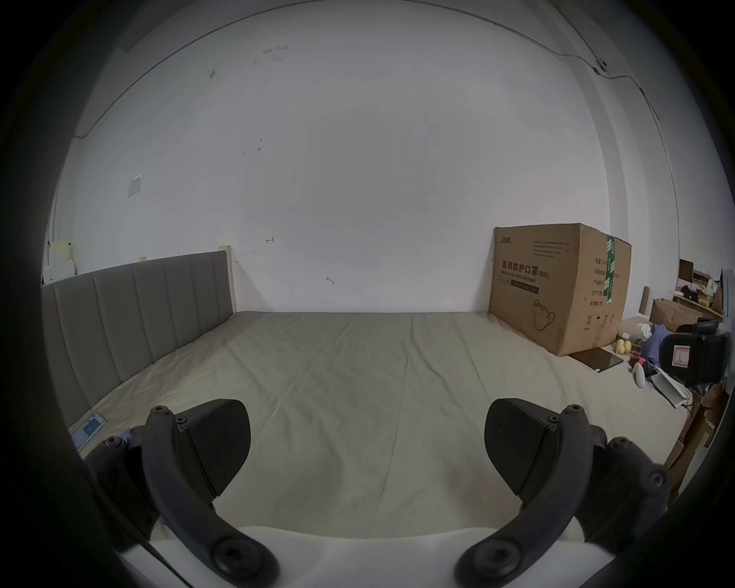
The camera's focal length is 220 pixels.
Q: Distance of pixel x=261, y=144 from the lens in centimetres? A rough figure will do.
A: about 94 centimetres
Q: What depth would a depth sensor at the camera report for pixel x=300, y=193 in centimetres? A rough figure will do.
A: about 102 centimetres
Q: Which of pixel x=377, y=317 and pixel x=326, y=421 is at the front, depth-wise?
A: pixel x=326, y=421
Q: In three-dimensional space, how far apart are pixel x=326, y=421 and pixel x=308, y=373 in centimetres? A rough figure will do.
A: about 20 centimetres
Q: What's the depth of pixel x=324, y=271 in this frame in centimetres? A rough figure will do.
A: about 111 centimetres
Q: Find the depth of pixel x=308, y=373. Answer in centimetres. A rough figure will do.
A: about 57 centimetres
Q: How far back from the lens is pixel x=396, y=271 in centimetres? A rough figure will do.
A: about 112 centimetres
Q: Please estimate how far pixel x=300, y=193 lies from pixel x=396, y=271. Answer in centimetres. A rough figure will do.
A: about 65 centimetres
